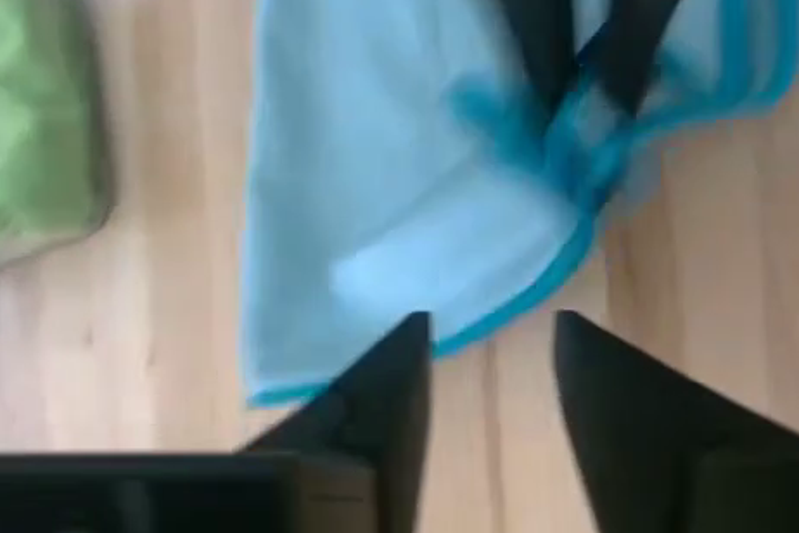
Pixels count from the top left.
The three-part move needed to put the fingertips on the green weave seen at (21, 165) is 20.9cm left, 0.0cm up and 15.9cm forward.
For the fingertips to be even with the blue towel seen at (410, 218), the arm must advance 11.3cm.
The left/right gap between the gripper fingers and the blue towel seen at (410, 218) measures 2.3cm left.
